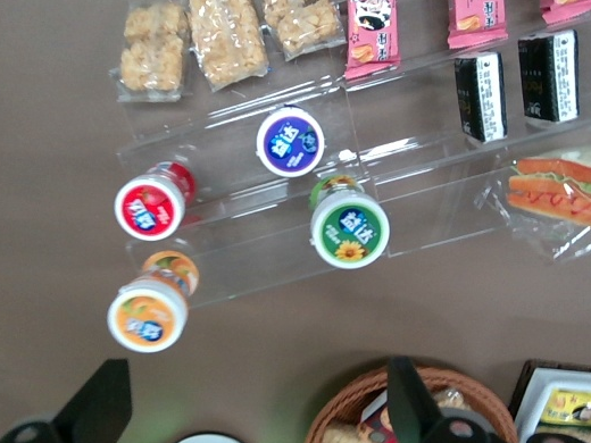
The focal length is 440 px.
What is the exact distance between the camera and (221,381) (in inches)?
24.35

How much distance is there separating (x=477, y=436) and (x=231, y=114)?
45.9 cm

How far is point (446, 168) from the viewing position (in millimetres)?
516

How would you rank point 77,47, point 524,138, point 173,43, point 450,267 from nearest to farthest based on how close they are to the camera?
point 524,138, point 173,43, point 77,47, point 450,267

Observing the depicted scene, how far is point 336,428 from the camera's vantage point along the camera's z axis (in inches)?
23.72

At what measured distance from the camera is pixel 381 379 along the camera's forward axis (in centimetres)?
56.5

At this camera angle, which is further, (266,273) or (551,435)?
(266,273)

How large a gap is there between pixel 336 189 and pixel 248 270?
25.7cm

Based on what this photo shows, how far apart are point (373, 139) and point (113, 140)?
0.31m

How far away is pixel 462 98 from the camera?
406 mm

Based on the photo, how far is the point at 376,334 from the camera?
1.980ft

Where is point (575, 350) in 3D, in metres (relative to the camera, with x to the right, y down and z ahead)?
(0.395, 0.182, 0.621)

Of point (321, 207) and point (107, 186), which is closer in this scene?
point (321, 207)

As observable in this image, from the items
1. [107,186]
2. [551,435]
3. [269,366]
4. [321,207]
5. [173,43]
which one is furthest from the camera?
[269,366]

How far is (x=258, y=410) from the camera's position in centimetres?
63.7

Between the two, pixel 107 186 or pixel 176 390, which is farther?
pixel 176 390

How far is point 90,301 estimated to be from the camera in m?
0.57

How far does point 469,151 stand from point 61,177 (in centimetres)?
45.9

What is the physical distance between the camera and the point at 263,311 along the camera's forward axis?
58.7 cm

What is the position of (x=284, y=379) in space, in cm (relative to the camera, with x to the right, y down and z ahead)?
(-1.5, 22.3, 62.1)

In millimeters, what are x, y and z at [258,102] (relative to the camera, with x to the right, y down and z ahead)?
(-42, -137, 500)

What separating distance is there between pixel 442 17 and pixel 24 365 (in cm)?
69.8

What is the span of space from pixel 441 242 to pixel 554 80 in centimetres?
23.4
